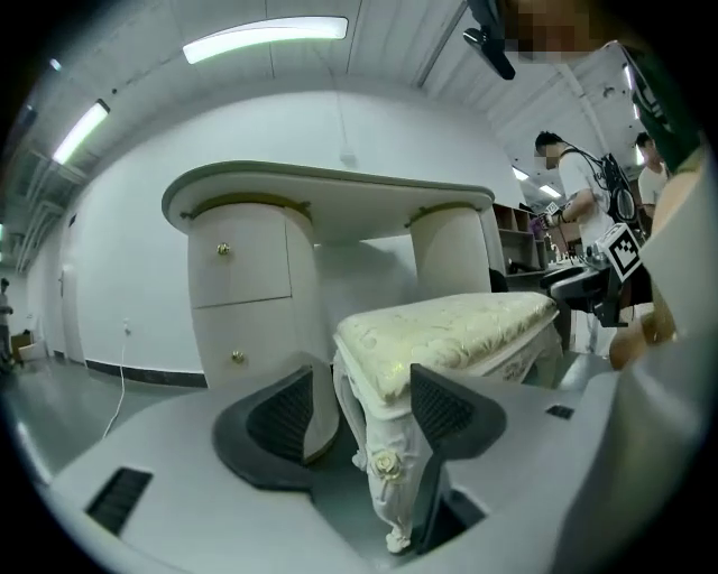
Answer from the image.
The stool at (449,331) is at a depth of 14.6 centimetres.
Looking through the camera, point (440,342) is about 13.0 centimetres away.
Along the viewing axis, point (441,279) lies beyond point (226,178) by 29.5 centimetres.
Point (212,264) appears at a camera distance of 28.3 centimetres.
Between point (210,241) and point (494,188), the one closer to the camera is point (210,241).
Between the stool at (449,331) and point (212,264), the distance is 41.9 centimetres.
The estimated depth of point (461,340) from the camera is 13.0 centimetres.
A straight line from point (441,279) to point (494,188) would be 132.8 centimetres long.
